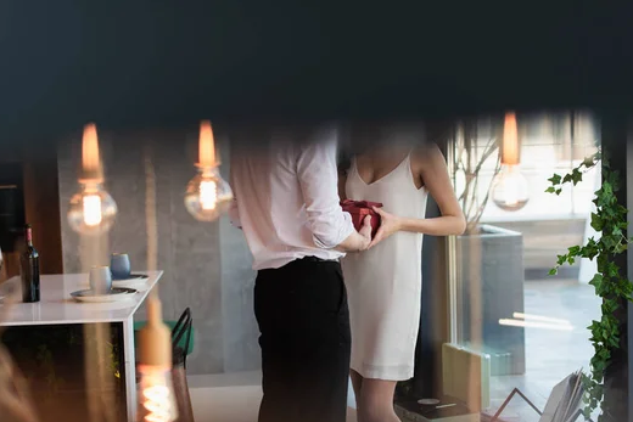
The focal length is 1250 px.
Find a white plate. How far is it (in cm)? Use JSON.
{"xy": [104, 297], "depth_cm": 489.3}
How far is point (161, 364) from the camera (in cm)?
531.3
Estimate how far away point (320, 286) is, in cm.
520.8
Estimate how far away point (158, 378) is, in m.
5.29
